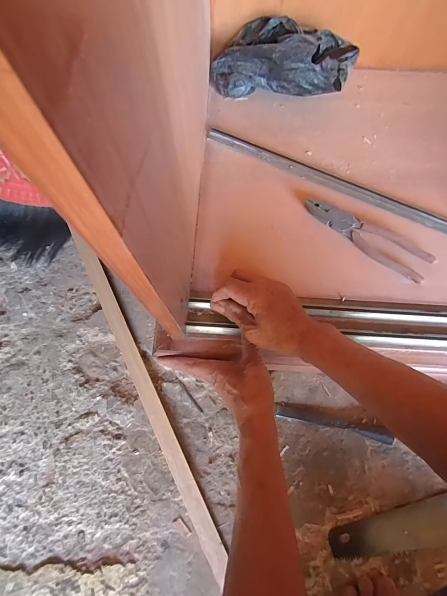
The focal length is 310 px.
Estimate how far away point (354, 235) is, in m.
0.44
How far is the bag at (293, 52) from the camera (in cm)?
49.9
